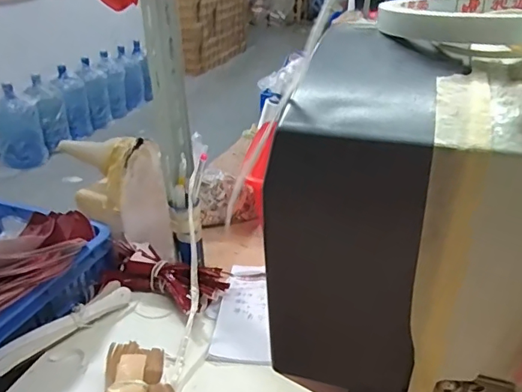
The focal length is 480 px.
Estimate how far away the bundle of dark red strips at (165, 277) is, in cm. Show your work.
Edges: (114, 252), (229, 285)
True size ~ 18.5 cm
Size in pixels = sqrt((229 - 114)**2 + (285 - 252)**2) = 120 px
Distance from the camera = focal length * true size / size in pixels = 480 * 18.5 / 120 = 74.0 cm
